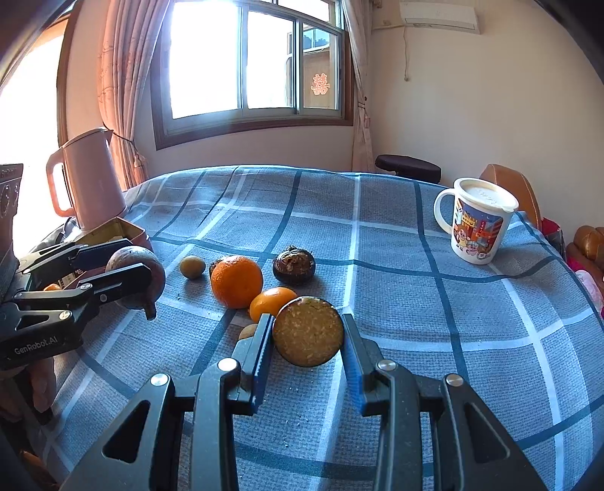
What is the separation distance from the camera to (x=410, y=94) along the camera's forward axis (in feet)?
5.586

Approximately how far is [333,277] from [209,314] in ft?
0.427

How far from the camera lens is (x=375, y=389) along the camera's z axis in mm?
69

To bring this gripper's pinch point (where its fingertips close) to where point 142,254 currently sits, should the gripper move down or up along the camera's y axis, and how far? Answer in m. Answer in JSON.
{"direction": "up", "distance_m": 0.041}

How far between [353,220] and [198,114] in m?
1.273

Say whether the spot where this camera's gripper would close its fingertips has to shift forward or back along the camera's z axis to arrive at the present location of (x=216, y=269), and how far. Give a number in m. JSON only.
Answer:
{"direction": "forward", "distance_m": 0.064}

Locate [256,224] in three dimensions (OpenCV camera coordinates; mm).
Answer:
(-72, -52, 338)

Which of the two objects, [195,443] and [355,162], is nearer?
[195,443]

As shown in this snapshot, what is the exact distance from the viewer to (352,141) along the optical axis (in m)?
2.142

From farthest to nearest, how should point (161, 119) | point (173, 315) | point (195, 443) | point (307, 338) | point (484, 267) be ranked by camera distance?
point (161, 119), point (484, 267), point (173, 315), point (307, 338), point (195, 443)

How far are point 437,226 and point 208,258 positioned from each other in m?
0.337

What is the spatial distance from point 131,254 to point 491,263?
1.333 ft

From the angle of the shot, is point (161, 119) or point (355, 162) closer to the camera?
point (161, 119)

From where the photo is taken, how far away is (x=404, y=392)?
0.060m

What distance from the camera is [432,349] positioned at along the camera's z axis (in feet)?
0.538

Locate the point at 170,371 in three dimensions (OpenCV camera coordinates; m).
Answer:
(-0.105, 0.088, 0.145)

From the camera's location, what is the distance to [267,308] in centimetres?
17.2

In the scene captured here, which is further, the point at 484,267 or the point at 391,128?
the point at 391,128

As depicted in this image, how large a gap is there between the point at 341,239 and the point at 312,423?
0.232 m

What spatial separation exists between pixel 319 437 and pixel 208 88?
1.611 metres

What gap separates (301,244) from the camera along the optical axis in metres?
0.298

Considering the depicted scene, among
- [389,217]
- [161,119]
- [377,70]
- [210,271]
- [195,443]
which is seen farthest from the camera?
[377,70]

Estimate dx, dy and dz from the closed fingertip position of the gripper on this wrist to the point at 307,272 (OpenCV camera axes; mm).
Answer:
(1, -24, 98)

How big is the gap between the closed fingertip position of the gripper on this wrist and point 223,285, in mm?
91

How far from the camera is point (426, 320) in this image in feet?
0.620

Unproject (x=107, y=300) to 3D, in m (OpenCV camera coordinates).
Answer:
(-0.118, 0.024, 0.099)

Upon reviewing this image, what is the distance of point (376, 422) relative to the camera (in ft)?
0.393
